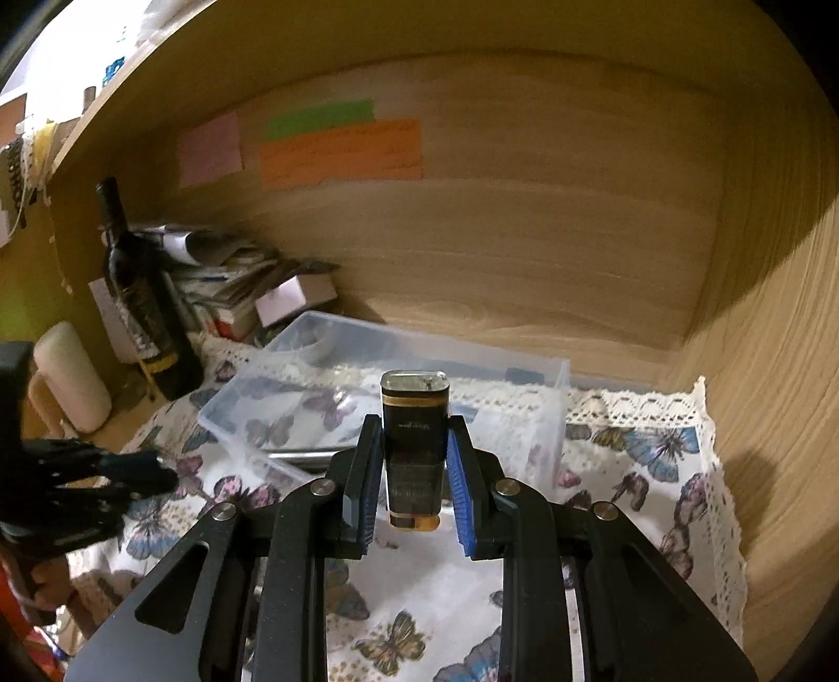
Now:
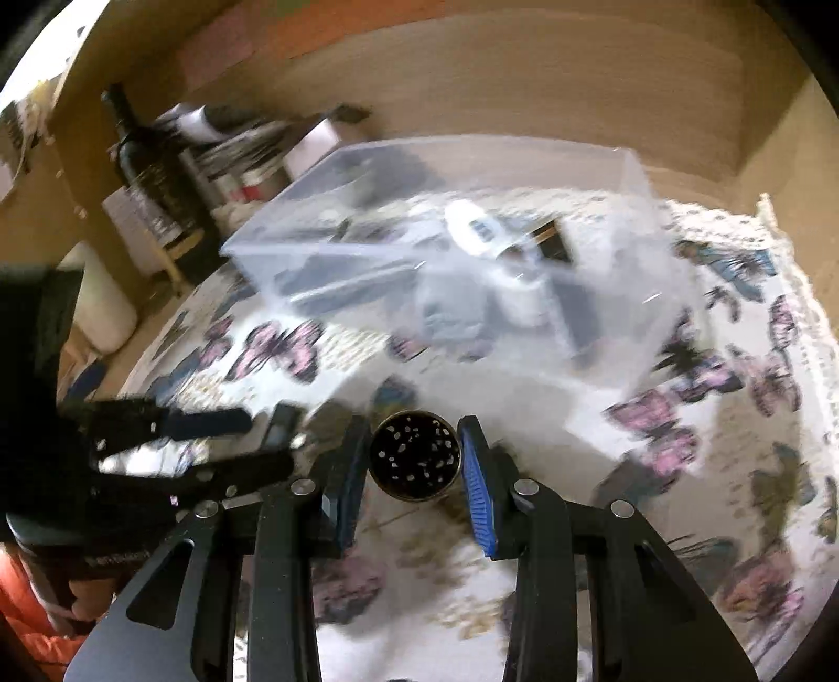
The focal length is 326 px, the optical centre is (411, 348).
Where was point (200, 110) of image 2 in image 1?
[183, 238]
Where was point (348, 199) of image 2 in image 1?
[309, 358]
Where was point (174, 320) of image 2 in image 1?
[147, 431]
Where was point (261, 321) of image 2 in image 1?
[227, 473]
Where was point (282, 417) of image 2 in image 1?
hidden
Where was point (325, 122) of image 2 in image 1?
[296, 279]
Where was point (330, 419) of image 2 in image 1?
hidden
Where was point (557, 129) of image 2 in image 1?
[511, 305]
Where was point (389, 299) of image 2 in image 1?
hidden
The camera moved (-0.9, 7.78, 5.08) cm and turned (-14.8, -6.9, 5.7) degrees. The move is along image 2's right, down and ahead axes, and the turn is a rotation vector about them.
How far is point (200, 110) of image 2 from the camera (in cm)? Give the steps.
In image 1: (183, 238)
Lens distortion: too large to triangulate
Depth by eye ~ 20.8 cm
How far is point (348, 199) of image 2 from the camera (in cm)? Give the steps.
In image 1: (309, 358)
Lens distortion: too large to triangulate
Depth by eye ~ 29.6 cm
